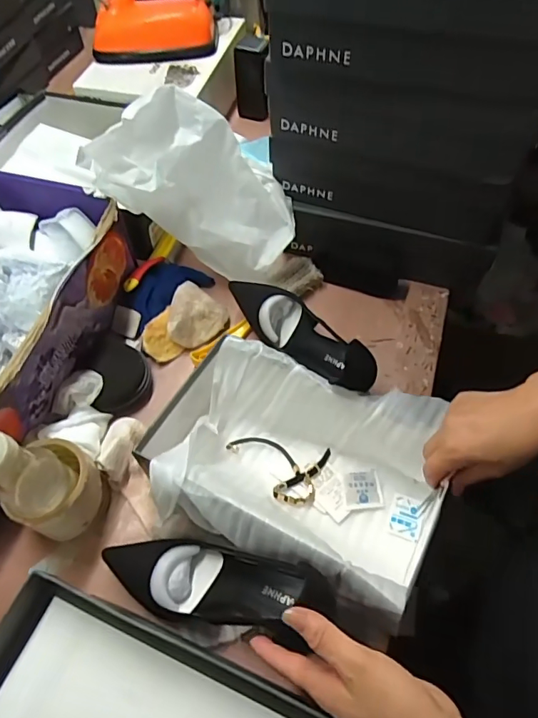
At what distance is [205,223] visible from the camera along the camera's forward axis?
63.7 centimetres

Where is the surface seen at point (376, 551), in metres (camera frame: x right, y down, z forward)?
(0.114, 0.203, 0.515)

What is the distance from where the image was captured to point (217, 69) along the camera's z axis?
2.790 ft

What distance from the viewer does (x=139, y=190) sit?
57.5 centimetres

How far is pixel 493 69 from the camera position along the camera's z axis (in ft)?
1.471

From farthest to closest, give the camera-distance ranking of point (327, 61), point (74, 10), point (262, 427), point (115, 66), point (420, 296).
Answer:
point (74, 10) > point (115, 66) > point (420, 296) > point (262, 427) > point (327, 61)

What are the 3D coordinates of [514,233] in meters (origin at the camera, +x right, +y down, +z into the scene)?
(0.579, -0.296, 1.149)

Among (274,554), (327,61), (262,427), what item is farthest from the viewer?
(262,427)

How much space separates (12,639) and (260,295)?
0.449 metres

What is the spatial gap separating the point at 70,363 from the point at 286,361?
276 mm

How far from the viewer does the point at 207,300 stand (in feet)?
2.178

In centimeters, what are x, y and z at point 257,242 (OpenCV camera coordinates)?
(-1.5, -15.8, 66.1)

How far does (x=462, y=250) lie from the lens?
0.646 metres

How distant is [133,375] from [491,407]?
405 mm

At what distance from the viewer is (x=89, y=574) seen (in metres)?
0.507

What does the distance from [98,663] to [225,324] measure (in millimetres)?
416

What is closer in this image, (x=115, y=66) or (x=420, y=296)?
(x=420, y=296)

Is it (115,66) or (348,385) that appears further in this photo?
(115,66)

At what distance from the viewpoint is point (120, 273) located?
2.191 ft

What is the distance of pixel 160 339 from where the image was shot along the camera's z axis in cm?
65.8

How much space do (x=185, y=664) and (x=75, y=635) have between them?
0.319 ft

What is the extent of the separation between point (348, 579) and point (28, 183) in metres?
0.611
